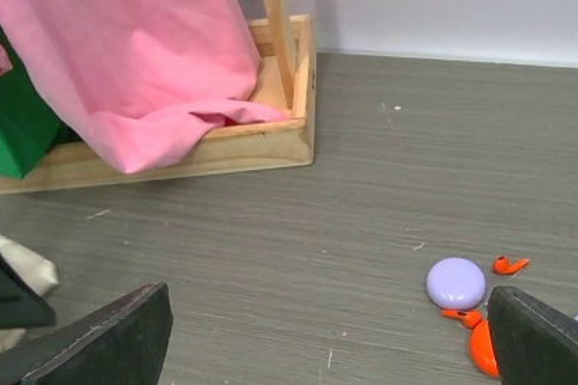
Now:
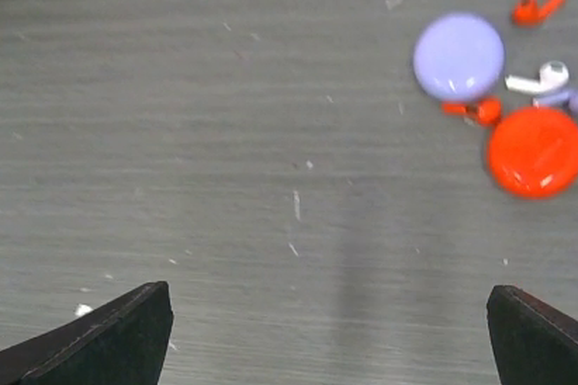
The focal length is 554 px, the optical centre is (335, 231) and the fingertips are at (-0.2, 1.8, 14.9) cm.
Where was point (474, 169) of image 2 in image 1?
[459, 354]
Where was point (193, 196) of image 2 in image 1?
[254, 339]
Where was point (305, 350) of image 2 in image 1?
out of view
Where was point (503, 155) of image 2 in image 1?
[480, 347]
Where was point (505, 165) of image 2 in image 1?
[481, 353]
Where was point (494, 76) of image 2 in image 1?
[477, 297]
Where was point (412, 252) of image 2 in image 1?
out of view
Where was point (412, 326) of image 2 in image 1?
out of view
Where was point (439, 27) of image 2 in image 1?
[445, 261]
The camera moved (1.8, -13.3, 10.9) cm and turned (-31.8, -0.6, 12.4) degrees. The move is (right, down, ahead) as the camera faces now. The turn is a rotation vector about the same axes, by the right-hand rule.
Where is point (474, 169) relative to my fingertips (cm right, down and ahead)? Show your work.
Match in image 1: (459, 354)
Lens distortion: small
Corrected for the turn = (459, 354) rotated by (31.8, 0.6, -12.4) degrees = (461, 7)
Parallax in y = 7 − 169 = -162 px
Pixels from centre = 7 − 231 = -224 px
Depth = (focal length × move down − pixels from centre × move ahead) ÷ parallax = (554 × (-13.3) − (-224) × 10.9) ÷ (-162) = (-7368.2 − (-2441.6)) ÷ (-162) = -4926.6 ÷ (-162) = 30.4 cm
Right of the camera = (x − centre x) × depth ÷ focal length = (474 − 335) × 30.4 ÷ 554 = 7.6 cm
Down from the camera = (y − centre y) × depth ÷ focal length = (169 − 231) × 30.4 ÷ 554 = -3.4 cm
Offset = (right, down, depth) − fingertips = (7.6, -3.4, 30.4) − (-0.2, 1.8, 14.9) = (7.8, -5.2, 15.5) cm
Would the fingertips close on that exact spot? no
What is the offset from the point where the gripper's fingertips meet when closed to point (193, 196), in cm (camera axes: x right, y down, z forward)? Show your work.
Match in image 1: (254, 339)
Lens distortion: small
Corrected for the turn = (254, 339) rotated by (31.8, 0.6, -12.4) degrees = (248, 39)
Parallax in y = 39 − 196 = -157 px
Pixels from centre = 39 − 231 = -192 px
Depth = (focal length × move down − pixels from centre × move ahead) ÷ parallax = (554 × (-13.3) − (-192) × 10.9) ÷ (-157) = (-7368.2 − (-2092.8)) ÷ (-157) = -5275.4 ÷ (-157) = 33.6 cm
Right of the camera = (x − centre x) × depth ÷ focal length = (193 − 335) × 33.6 ÷ 554 = -8.6 cm
Down from the camera = (y − centre y) × depth ÷ focal length = (196 − 231) × 33.6 ÷ 554 = -2.1 cm
Offset = (right, down, depth) − fingertips = (-8.6, -2.1, 33.6) − (-0.2, 1.8, 14.9) = (-8.4, -3.9, 18.7) cm
Would the fingertips close on that exact spot? no
